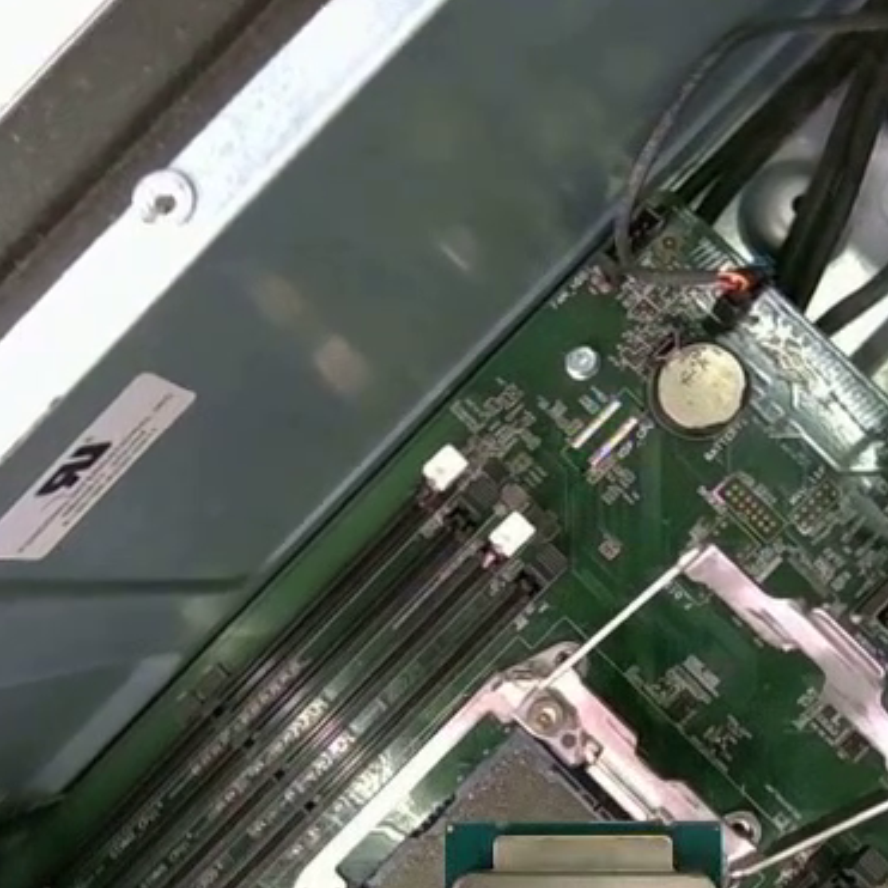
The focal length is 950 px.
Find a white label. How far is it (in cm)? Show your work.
Position in the image: (149, 405)
Opposite edges: (3, 558), (169, 383)
Apparent size = √((169 - 3)² + (558 - 383)²) = 241 px
Real size ≈ 3.0 cm
Depth = focal length · real size / apparent size = 950 · 3.0 / 241 = 11.8 cm
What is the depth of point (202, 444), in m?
0.136
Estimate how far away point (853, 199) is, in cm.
22.8
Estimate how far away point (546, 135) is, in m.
0.146
